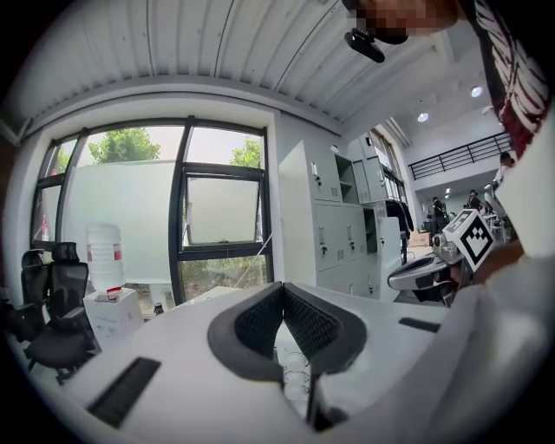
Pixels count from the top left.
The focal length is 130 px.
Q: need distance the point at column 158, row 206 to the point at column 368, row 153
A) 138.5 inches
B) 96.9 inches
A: A
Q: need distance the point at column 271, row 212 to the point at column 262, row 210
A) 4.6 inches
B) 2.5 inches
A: A
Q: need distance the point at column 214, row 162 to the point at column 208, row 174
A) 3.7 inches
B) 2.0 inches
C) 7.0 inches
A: C
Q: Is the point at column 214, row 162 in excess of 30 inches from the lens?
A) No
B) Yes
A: B
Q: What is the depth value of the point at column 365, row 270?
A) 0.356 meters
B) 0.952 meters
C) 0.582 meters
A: B
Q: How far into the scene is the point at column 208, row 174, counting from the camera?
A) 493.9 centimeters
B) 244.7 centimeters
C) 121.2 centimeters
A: C
